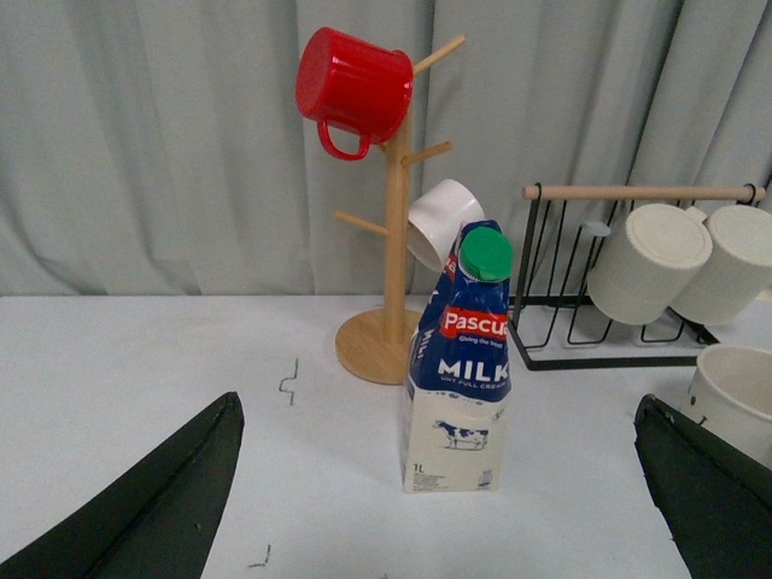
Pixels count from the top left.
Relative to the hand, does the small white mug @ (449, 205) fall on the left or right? Right
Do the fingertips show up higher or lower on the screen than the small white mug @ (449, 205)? Lower
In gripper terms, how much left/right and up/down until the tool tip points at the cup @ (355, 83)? Left by 3.0 cm and up by 3.0 cm
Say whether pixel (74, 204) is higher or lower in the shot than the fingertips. Higher
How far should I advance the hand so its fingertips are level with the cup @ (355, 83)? 29.5 cm
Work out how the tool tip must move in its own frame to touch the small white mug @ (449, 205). Right by 5.3 cm, down by 8.6 cm and forward by 36.8 cm
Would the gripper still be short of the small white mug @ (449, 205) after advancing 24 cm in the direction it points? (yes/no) Yes
